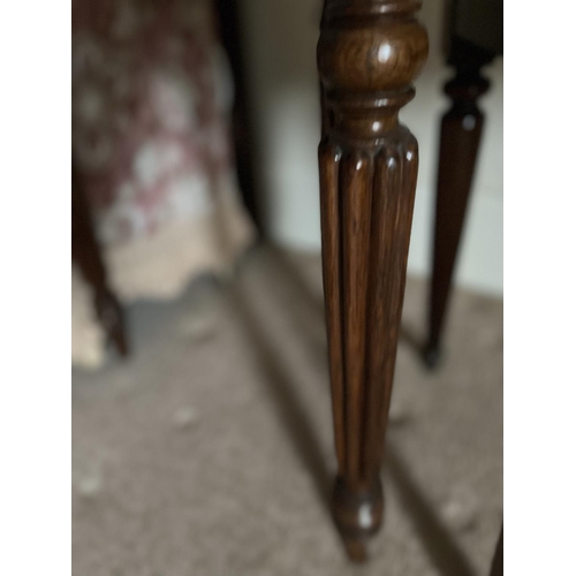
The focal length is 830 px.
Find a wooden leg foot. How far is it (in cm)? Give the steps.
Location: (357, 516)
Edge pixels: (356, 490), (358, 561)
Size in pixels = sqrt((358 - 356)^2 + (561 - 490)^2) = 71 px
True size ≈ 5.6 cm
Depth = focal length * true size / size in pixels = 830 * 5.6 / 71 = 65.5 cm
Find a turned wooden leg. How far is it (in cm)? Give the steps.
Location: (453, 192)
Edge pixels: (430, 365), (469, 70)
Size in pixels = sqrt((469 - 430)^2 + (365 - 70)^2) = 298 px
True size ≈ 27.6 cm
Depth = focal length * true size / size in pixels = 830 * 27.6 / 298 = 76.9 cm
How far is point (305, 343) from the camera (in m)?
0.954
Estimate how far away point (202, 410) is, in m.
0.861
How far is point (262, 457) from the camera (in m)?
0.797
